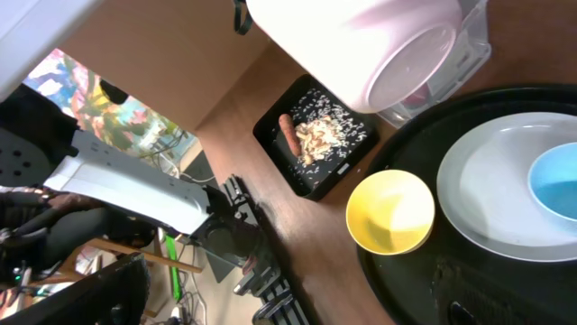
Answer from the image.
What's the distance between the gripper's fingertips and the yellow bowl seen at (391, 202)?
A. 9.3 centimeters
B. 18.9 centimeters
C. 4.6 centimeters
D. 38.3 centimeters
D
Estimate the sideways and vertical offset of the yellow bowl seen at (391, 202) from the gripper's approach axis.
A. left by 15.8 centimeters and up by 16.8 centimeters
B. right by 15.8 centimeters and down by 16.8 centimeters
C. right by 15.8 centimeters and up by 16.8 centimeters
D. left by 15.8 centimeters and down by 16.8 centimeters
B
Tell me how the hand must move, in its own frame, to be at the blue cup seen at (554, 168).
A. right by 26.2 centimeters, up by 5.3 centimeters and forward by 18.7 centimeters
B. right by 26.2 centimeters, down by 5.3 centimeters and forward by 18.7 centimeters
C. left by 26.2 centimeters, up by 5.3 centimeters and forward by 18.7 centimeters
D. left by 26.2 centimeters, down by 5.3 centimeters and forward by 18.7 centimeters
B
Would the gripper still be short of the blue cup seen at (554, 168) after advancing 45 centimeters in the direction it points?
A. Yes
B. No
B
